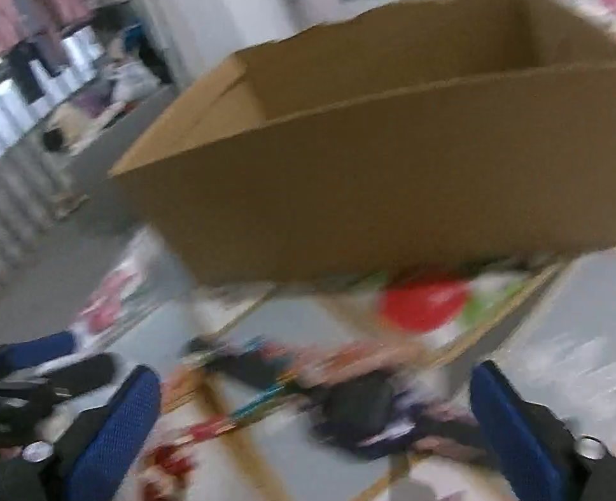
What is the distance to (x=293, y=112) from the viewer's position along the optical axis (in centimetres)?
36.2

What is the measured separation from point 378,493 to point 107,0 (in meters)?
2.62

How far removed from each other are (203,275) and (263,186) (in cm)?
8.5

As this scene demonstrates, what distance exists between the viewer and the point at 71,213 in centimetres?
207.0

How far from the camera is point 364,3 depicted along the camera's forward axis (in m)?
1.74

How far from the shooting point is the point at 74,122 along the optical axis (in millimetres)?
1409

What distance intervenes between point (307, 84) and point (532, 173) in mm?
258

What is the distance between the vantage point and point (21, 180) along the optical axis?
1.86 m

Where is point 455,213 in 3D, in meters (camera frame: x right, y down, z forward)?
(0.060, -0.015, 0.151)

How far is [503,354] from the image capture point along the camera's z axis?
136mm

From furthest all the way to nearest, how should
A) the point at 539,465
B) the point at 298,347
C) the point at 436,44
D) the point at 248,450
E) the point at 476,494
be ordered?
the point at 436,44 > the point at 298,347 > the point at 248,450 > the point at 476,494 > the point at 539,465

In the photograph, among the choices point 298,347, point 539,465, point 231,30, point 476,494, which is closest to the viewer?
point 539,465

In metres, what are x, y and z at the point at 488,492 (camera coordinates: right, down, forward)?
(0.060, 0.080, 0.102)

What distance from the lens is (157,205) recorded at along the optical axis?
0.18 m

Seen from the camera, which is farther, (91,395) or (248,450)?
(91,395)

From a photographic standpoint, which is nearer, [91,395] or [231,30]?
[91,395]

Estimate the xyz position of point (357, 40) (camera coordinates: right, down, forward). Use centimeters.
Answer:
(4.2, -17.9, 29.8)

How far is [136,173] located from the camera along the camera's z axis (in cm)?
16.9

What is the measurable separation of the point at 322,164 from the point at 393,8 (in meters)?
0.22

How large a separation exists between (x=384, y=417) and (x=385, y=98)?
0.12m

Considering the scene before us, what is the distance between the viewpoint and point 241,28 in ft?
5.10

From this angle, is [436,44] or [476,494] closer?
[476,494]

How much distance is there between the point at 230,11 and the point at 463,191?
1.75m
